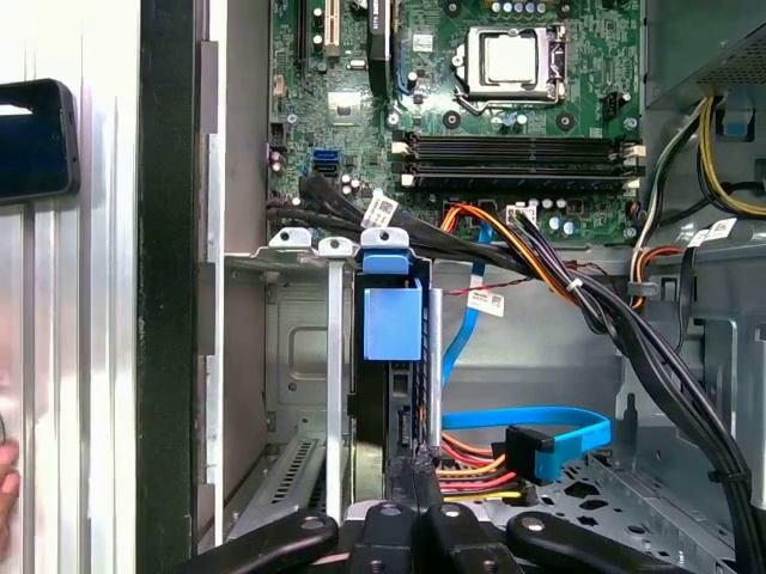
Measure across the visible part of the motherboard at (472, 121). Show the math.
Actual size ≈ 24.2 cm
Endpoints: (271, 121), (639, 121)
Size in the image = 639 - 271 = 368 px
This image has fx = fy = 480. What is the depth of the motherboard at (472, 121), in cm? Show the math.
Distance = focal length × actual size / size in the image = 480 × 24.2 / 368 = 31.6 cm
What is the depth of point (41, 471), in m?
0.33
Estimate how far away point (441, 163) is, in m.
0.30
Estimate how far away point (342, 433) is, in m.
0.18
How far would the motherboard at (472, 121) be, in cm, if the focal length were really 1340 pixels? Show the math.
Distance = focal length × actual size / size in the image = 1340 × 24.2 / 368 = 88.1 cm
